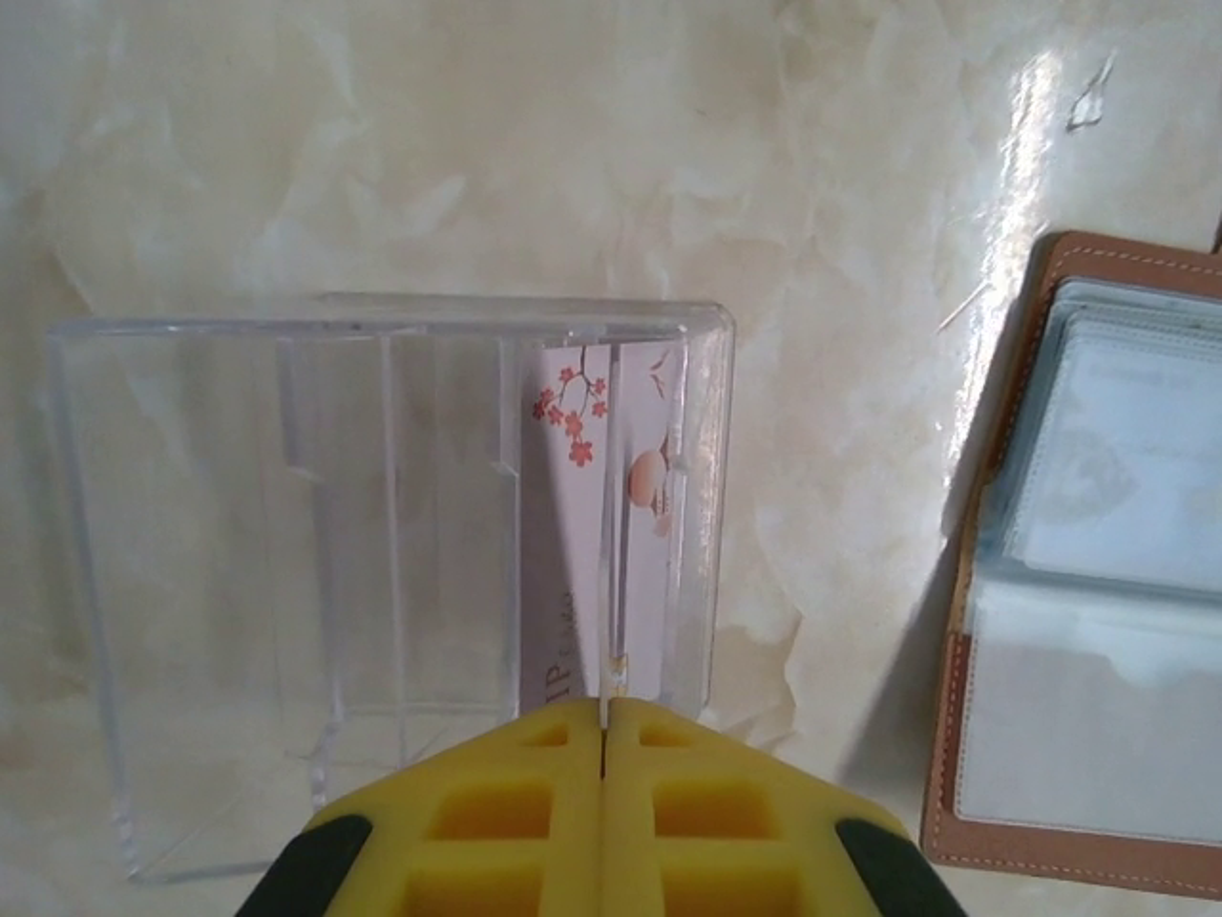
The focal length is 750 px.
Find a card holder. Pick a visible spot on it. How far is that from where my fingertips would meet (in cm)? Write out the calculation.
Where the fingertips would meet: pixel (604, 739), depth ~ 9.4 cm
Card holder: pixel (1079, 692), depth ~ 18.8 cm
Forward = object depth - fingertip depth = 18.8 - 9.4 = 9.4 cm
Right of the fingertips ~ 12.1 cm
Down from the fingertips ~ 2.3 cm
Total distance = sqrt(forward**2 + right**2 + down**2) = sqrt(9.4**2 + 12.1**2 + 2.3**2) = 15.5 cm
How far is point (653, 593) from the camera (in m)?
0.179
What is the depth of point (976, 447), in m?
0.187
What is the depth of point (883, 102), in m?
0.166
